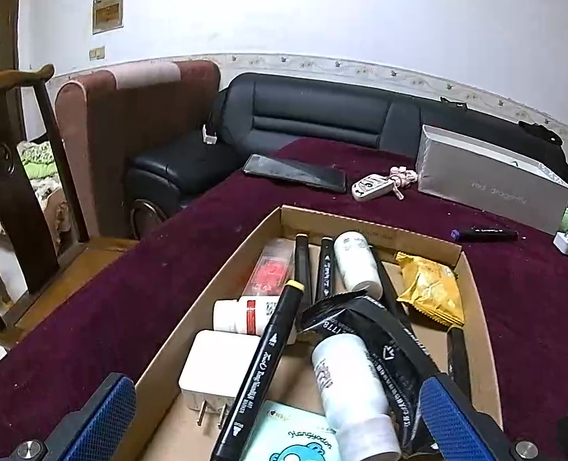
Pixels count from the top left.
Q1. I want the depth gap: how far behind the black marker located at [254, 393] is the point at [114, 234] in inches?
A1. 46.0 inches

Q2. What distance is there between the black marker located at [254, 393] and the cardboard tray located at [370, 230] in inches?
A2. 8.9 inches

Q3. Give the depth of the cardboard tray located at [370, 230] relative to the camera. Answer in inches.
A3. 13.4 inches

